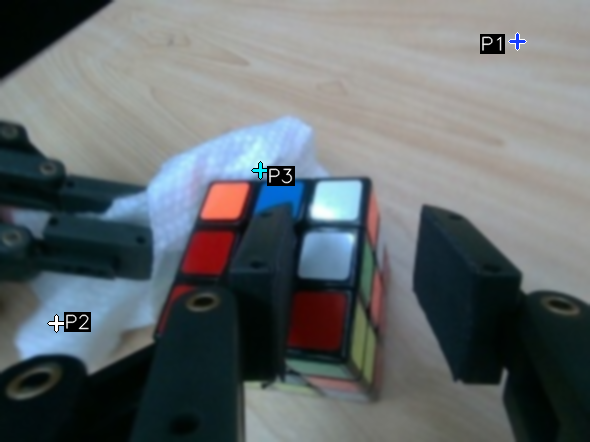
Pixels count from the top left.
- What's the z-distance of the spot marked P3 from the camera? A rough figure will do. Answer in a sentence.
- The estimated depth of the spot marked P3 from the camera is 0.13m.
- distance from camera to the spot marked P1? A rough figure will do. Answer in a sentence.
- Seen from the camera, the spot marked P1 lies at a depth of 0.21m.
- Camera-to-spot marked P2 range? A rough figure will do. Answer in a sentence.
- From where the picture was taken, the spot marked P2 is about 0.15m away.
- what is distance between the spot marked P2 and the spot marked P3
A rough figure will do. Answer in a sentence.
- Going straight from the spot marked P2 to the spot marked P3 covers 0.10m.
